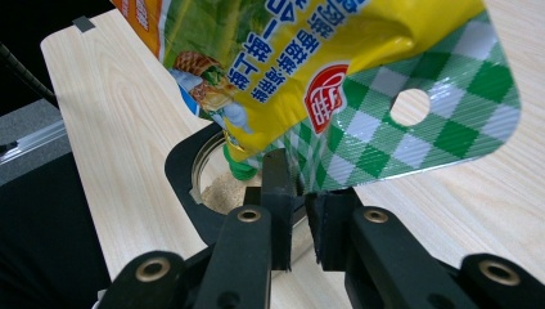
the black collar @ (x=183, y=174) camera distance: 14.4 centimeters
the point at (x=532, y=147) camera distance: 22.5 centimeters
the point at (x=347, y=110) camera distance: 7.6 centimeters
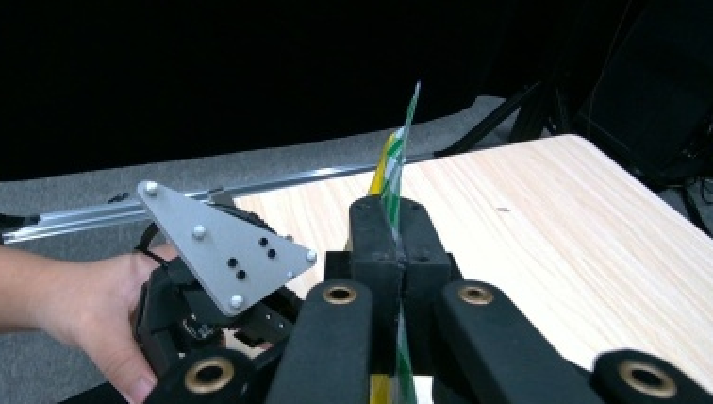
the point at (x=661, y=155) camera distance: 141.1 centimeters
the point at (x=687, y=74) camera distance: 125.4 centimeters
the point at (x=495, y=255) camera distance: 44.7 centimeters
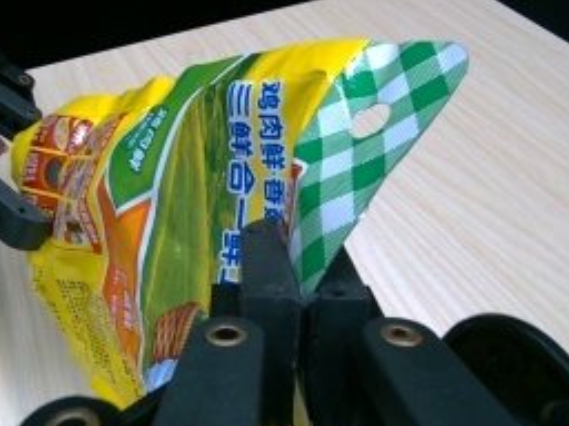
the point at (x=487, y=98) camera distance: 44.3 centimeters
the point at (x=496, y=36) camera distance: 51.5 centimeters
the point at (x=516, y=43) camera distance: 50.9 centimeters
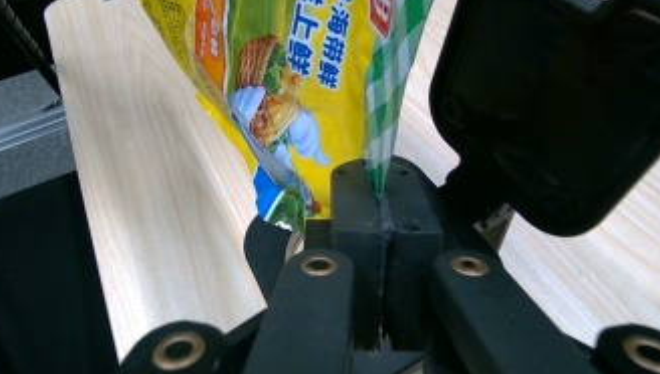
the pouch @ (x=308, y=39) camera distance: 13.0 centimeters
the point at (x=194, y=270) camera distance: 24.4 centimeters
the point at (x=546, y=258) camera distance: 23.2 centimeters
